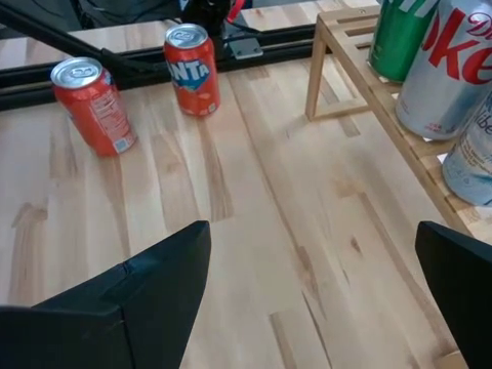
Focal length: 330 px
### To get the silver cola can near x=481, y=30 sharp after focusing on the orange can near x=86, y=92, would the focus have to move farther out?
no

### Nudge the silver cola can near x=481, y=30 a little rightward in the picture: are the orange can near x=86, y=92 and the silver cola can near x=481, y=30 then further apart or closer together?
further apart

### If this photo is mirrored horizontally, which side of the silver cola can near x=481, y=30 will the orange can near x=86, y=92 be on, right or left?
right

